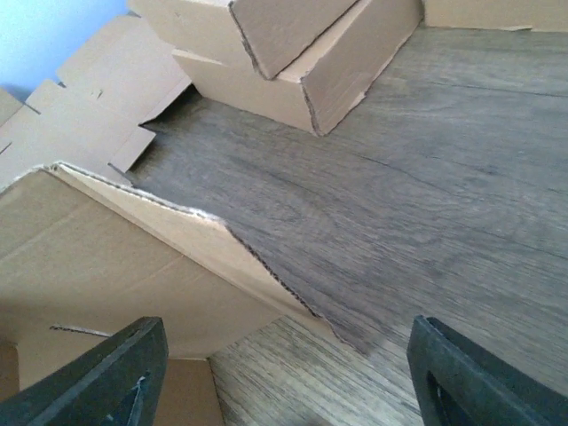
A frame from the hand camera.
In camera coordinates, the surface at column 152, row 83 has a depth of 46.0 cm.
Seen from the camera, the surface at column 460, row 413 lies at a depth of 6.4 cm.
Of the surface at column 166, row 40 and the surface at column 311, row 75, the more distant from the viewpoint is the surface at column 166, row 40.
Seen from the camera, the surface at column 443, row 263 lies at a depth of 21.3 cm.
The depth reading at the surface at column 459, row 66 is 28.7 cm.
